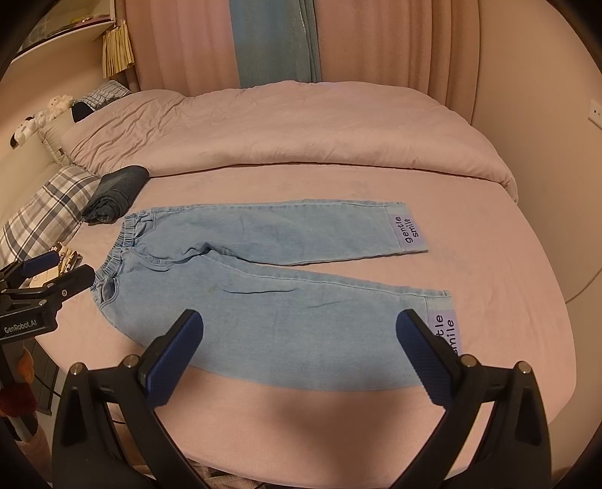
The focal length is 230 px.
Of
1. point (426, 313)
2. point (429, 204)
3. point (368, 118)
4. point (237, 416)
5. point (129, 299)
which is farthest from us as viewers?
point (368, 118)

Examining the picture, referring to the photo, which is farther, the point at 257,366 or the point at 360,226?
the point at 360,226

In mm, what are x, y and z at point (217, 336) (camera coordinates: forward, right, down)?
(291, -117, 128)

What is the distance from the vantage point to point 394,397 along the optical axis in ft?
0.722

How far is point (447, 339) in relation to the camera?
0.251 metres

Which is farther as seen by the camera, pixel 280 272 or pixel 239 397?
pixel 280 272

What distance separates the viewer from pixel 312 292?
325 mm

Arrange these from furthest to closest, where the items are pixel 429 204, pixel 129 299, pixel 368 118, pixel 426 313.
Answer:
pixel 368 118 → pixel 429 204 → pixel 129 299 → pixel 426 313

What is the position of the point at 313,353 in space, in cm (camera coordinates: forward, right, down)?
(26.9, 1.6, 13.6)

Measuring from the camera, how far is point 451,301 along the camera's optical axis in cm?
28.8

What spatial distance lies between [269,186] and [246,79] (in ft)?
3.218

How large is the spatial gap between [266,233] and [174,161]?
0.451 metres

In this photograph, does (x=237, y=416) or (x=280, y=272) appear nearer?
(x=237, y=416)

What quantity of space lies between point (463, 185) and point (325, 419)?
589 millimetres

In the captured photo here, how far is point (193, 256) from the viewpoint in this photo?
383 mm

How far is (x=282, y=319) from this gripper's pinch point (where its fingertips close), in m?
0.188

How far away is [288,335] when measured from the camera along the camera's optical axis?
28.8cm

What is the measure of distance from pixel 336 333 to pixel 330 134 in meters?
0.468

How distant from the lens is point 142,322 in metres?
0.303

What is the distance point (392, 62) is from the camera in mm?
839

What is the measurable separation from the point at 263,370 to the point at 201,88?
148.7cm

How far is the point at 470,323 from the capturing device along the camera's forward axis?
26.3 cm

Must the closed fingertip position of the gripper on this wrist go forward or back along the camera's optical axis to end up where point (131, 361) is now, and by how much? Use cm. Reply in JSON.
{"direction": "back", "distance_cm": 6.3}

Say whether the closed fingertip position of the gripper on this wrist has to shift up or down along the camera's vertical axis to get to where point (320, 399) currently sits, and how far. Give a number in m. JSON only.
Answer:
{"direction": "down", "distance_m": 0.147}

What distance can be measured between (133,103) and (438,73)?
1.594 metres

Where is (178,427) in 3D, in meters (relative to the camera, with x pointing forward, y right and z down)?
(0.201, -0.162, 0.240)

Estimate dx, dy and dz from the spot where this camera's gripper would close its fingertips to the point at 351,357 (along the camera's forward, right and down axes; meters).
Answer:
(0.131, 0.061, 0.103)
